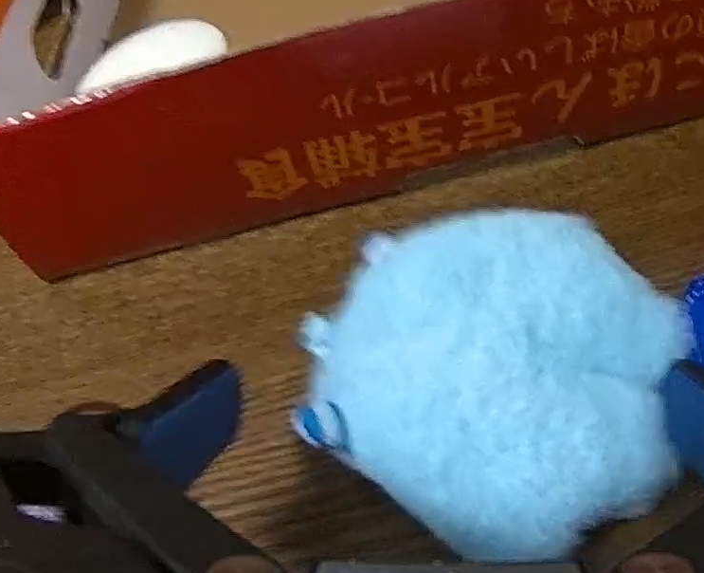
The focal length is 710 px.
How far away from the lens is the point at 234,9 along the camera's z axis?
309mm

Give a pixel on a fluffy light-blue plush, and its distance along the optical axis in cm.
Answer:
(505, 376), 12.8 cm

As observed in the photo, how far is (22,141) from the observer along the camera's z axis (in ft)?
0.584

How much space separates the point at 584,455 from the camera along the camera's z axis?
12.2 centimetres

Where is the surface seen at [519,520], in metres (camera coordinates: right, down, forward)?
(0.029, 0.043, 0.122)

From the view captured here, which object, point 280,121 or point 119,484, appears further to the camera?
point 280,121

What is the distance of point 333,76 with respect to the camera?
17.5cm

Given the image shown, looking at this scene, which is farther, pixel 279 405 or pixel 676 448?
pixel 279 405

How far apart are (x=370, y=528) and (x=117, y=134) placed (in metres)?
0.120

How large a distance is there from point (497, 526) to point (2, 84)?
0.208 metres

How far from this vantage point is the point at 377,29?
16.4cm

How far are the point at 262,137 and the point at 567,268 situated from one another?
0.303 feet

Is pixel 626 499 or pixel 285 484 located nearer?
pixel 626 499

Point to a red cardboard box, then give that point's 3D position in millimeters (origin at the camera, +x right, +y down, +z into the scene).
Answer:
[363,167], at (3, -35, 207)

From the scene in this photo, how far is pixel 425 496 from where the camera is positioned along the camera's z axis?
0.421ft

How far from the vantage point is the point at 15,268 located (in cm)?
24.4

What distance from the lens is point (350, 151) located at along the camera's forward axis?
0.199 meters

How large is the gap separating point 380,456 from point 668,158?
0.139 m

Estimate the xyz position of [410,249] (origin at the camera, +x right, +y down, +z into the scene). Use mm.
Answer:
(12, -8, 147)
